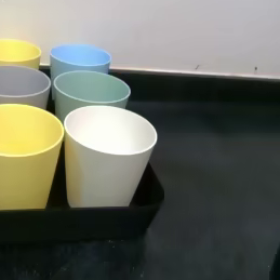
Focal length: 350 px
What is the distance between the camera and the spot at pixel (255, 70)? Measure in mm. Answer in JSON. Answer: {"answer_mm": 579}
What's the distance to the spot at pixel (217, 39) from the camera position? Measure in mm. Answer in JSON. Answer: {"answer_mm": 528}
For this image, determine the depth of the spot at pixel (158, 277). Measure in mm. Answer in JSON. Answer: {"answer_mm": 272}
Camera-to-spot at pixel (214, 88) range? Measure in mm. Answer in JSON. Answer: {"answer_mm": 558}
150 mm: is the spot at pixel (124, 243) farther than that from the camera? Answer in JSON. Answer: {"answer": true}
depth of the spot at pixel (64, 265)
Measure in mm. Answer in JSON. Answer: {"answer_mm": 261}
